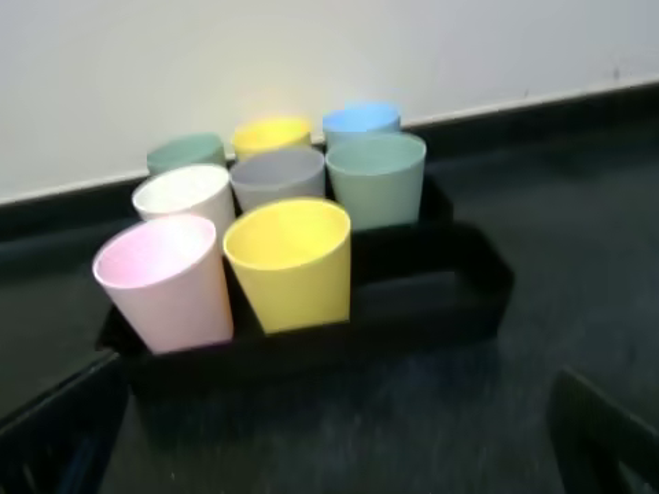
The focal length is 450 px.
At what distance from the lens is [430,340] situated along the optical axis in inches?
10.59

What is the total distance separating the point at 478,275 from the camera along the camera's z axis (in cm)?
31.0

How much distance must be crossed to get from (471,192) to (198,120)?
0.921 feet

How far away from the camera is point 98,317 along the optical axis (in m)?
0.36

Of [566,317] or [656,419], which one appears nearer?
[656,419]

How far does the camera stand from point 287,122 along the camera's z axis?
0.42m

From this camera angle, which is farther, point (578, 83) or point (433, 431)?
point (578, 83)

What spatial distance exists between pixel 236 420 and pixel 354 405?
0.231ft

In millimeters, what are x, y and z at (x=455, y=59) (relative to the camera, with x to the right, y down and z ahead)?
(127, -189, 453)

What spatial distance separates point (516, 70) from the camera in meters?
0.47

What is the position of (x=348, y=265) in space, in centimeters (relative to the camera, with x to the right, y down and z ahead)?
(1.1, 1.1, 25.8)

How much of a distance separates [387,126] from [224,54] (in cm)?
17.4

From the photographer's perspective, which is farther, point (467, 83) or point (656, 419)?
point (467, 83)

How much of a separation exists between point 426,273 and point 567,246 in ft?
0.39

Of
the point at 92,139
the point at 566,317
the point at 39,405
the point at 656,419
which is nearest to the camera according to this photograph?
the point at 39,405

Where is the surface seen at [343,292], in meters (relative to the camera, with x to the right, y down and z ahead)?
(0.008, 0.027, 0.266)

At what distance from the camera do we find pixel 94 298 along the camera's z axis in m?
0.39

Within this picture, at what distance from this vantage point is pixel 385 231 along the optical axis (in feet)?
1.04

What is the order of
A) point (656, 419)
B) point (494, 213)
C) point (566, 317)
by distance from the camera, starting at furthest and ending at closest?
point (494, 213), point (566, 317), point (656, 419)

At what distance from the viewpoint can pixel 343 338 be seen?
0.26 m

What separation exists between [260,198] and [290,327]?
103 millimetres

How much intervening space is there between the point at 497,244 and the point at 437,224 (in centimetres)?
8.0

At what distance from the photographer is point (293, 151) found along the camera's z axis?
0.35m
